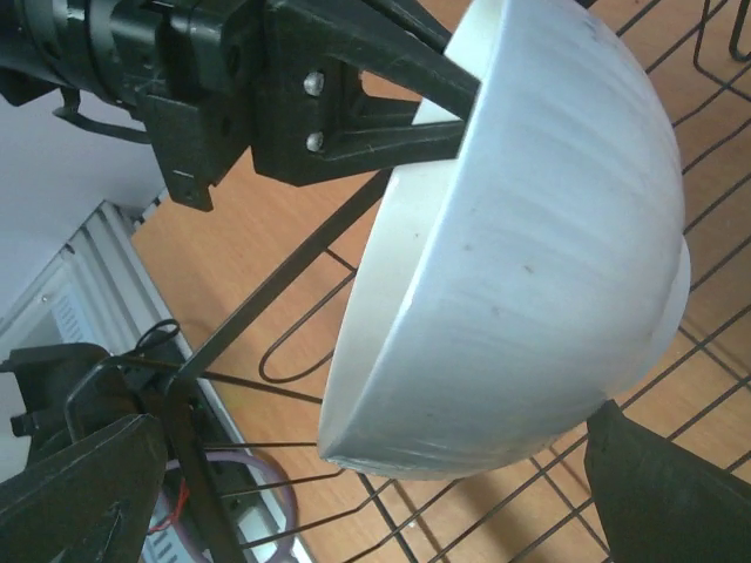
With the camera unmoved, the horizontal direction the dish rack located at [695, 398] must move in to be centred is left.
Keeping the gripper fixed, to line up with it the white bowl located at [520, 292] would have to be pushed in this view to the left.
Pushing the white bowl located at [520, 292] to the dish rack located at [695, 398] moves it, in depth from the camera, farther
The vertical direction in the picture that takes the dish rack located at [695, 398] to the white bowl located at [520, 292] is up.
